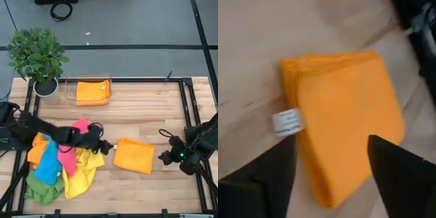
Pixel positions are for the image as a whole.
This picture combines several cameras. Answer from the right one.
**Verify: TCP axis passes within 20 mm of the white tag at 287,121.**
no

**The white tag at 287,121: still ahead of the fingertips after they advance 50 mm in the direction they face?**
yes

